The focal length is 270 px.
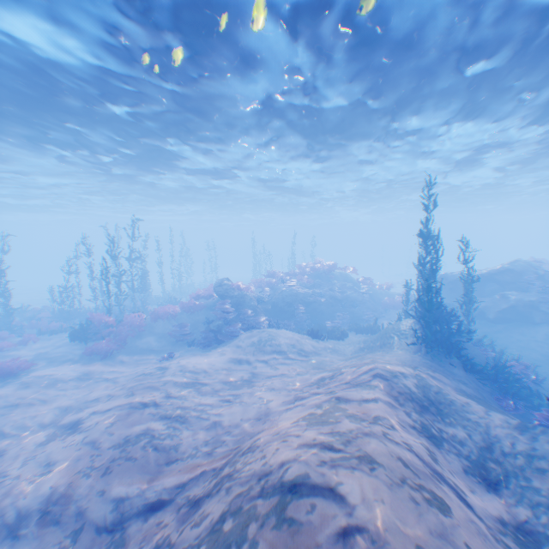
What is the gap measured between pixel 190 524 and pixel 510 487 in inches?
219

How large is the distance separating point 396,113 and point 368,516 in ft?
54.4

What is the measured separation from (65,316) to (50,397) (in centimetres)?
1384

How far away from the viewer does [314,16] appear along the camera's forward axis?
8.17 m

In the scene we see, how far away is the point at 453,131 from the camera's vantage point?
54.1 ft

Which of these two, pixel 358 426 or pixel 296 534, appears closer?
pixel 296 534

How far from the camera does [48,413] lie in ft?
31.5

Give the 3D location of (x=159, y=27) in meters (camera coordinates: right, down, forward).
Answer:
(-3.53, -7.63, 8.46)

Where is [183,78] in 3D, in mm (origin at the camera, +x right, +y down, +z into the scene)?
(-3666, -7866, 11016)

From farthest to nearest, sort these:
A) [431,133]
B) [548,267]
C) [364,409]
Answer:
[548,267]
[431,133]
[364,409]

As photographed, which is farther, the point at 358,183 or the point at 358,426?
the point at 358,183

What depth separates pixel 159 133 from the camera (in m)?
16.1

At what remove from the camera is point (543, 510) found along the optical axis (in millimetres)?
4504

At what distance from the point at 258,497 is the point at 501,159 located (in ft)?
94.1

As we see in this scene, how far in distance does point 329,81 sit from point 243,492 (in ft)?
44.5

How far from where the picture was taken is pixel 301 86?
38.2 feet

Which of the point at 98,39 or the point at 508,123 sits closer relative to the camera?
the point at 98,39

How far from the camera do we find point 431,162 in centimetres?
2252

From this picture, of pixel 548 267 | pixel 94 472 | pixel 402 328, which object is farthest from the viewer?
pixel 548 267

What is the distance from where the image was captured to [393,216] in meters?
61.9

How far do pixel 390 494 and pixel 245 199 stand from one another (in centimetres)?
3755

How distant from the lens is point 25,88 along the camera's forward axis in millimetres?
11555

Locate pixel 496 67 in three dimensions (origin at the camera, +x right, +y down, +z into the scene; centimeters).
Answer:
(857, -801, 1061)
